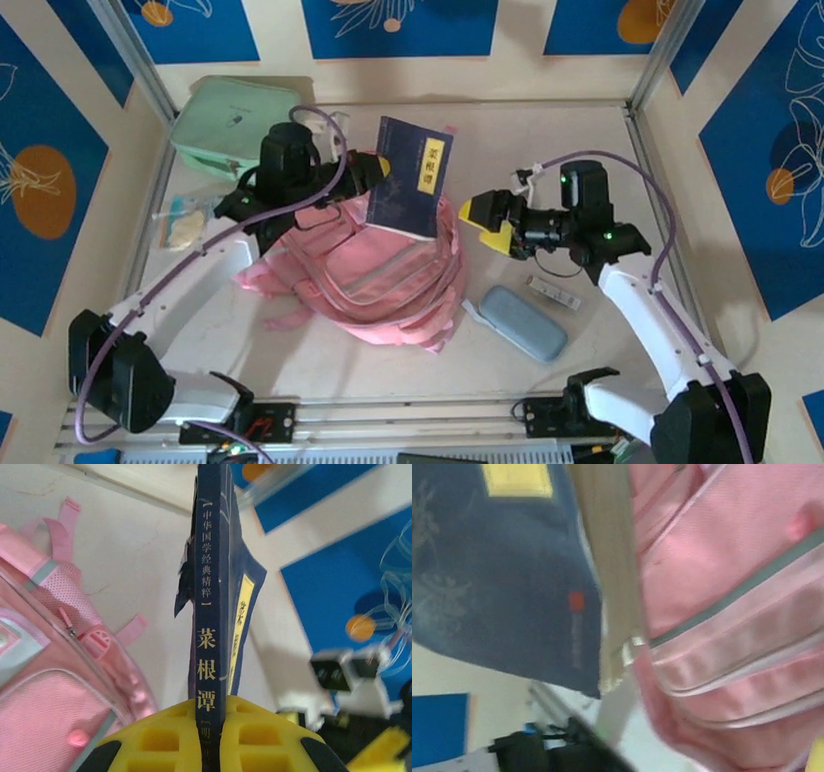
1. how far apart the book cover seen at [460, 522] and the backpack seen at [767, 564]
around 18.9 cm
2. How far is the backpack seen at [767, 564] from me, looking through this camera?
around 26.5 cm
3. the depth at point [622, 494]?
around 13.5 cm
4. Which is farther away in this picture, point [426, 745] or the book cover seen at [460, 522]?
point [426, 745]
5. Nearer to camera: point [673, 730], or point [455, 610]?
point [455, 610]
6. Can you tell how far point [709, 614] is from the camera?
around 31.5 cm
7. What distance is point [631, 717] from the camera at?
around 52.4 cm
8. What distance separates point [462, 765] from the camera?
around 50.1 cm
